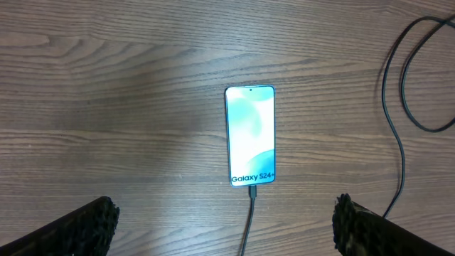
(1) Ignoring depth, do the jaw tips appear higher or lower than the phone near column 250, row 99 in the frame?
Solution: lower
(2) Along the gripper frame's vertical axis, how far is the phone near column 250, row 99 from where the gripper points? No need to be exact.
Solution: down: 4 cm
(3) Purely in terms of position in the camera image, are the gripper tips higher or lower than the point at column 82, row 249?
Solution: higher
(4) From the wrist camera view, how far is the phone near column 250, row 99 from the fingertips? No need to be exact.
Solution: 26 cm
